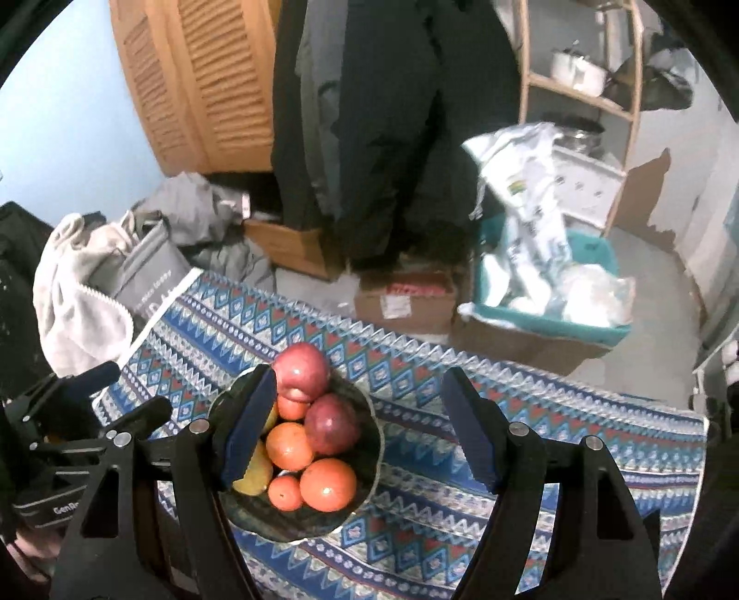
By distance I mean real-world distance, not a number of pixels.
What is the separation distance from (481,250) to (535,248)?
115 mm

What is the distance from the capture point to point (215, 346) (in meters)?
0.46

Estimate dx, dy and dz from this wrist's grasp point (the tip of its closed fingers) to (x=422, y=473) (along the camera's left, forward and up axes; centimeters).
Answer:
(-7.5, 15.0, -16.6)

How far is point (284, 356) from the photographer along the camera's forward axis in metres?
0.32

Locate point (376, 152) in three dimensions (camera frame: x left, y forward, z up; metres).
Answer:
(-0.031, 0.424, 0.241)

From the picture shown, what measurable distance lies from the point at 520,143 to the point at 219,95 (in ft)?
2.39

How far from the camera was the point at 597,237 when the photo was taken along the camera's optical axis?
1.652 ft

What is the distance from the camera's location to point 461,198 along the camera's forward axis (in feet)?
1.64

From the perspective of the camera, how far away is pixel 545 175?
43.5 centimetres

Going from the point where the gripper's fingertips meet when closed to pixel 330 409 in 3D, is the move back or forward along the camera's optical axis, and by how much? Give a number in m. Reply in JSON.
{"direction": "forward", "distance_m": 0.169}

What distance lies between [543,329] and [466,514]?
346mm

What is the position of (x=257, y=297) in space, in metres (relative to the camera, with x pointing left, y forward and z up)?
(0.180, 0.490, 0.003)

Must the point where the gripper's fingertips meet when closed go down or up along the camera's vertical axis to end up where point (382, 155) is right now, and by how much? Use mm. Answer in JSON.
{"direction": "up", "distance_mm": 276}

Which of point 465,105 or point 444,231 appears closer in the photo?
point 465,105

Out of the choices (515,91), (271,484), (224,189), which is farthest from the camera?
(224,189)

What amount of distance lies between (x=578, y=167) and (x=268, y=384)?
0.71 meters

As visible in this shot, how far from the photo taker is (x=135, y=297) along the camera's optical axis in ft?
1.62

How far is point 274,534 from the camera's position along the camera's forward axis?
25.4cm

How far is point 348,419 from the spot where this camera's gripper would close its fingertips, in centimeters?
19.2

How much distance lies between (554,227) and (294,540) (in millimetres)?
712

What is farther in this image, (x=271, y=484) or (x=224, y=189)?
(x=224, y=189)

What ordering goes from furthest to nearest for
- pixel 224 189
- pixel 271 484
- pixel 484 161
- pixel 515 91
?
pixel 224 189
pixel 515 91
pixel 484 161
pixel 271 484

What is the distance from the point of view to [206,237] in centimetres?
77.2

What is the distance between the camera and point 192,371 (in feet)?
1.41

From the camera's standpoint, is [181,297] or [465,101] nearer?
[465,101]

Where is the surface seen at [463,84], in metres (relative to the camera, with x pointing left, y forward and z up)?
(-0.183, 0.362, 0.368)

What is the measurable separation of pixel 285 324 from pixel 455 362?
26.8 centimetres
